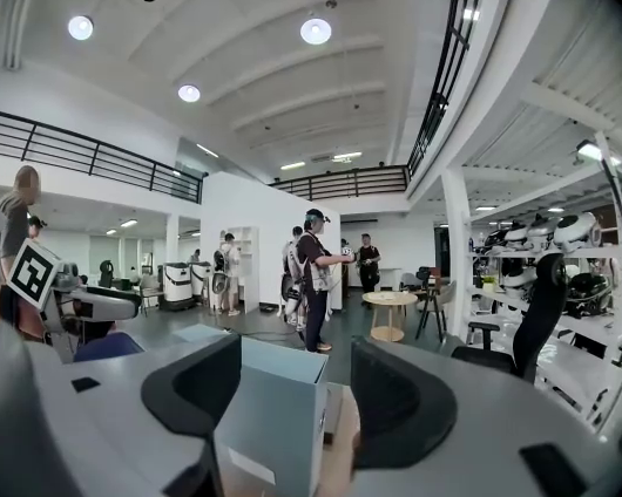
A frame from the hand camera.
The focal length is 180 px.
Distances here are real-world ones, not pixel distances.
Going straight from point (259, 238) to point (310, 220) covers 2.27 m.
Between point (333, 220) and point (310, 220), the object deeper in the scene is point (333, 220).
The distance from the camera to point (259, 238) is 3.93 m.
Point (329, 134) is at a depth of 6.32 m.
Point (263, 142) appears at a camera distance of 6.57 m.
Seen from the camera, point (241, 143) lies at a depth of 6.19 m.
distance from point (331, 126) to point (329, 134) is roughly 0.44 m
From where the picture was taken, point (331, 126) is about 5.88 m away.
